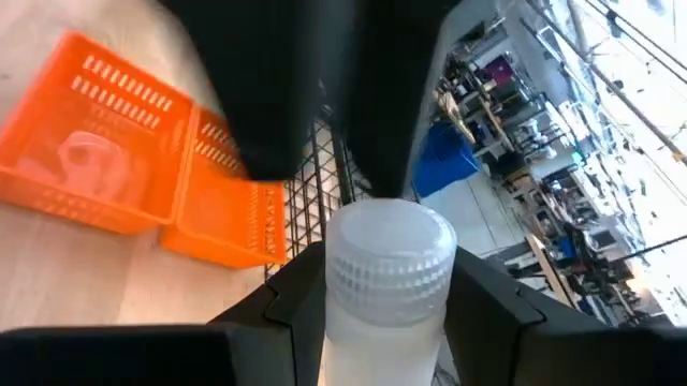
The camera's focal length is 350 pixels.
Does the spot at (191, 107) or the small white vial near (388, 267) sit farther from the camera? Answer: spot at (191, 107)
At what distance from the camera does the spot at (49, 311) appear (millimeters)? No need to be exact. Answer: 230
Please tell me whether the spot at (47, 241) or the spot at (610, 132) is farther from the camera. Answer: spot at (610, 132)
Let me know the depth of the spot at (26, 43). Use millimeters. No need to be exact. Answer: 316
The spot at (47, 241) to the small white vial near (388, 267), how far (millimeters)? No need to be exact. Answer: 284
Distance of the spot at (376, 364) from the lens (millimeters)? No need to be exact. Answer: 91
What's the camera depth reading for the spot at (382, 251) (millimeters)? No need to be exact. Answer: 81
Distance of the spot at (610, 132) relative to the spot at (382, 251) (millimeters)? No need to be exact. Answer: 5261
